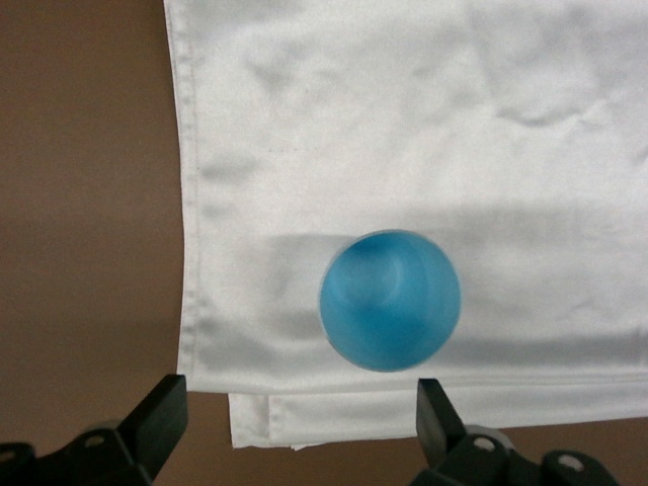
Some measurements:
Question: What's the z-distance of the spot at column 233, row 116 from the camera? Answer in centimeters. No need to be exact.
Answer: approximately 27 centimetres

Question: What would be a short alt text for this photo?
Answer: Blue cup on white cloth

Question: The cup located at column 391, row 302 — depth? Answer in centimeters. No need to be exact.
Answer: approximately 28 centimetres

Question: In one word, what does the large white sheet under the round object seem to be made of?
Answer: Fabric

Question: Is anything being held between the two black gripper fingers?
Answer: No, nothing is held

